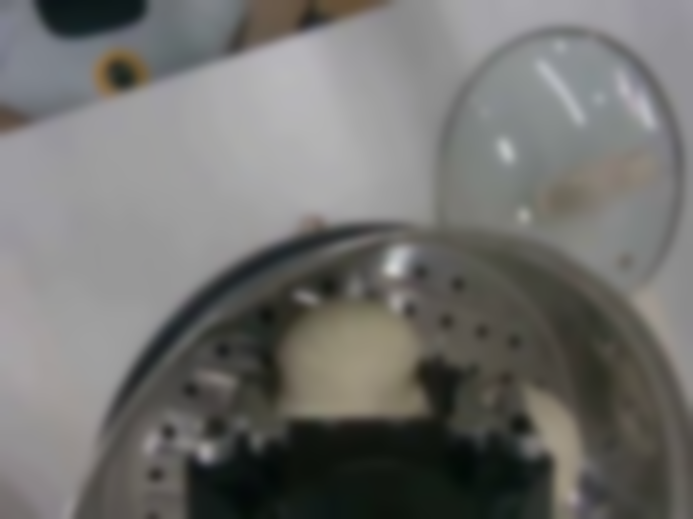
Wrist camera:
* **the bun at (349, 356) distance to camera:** 22.3 cm
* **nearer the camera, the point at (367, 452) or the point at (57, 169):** the point at (367, 452)
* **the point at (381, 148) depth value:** 41.1 cm
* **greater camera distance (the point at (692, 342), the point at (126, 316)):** the point at (692, 342)
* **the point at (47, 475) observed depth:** 34.1 cm
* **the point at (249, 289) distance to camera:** 16.9 cm
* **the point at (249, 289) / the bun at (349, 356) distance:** 7.5 cm
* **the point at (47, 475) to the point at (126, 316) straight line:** 13.5 cm
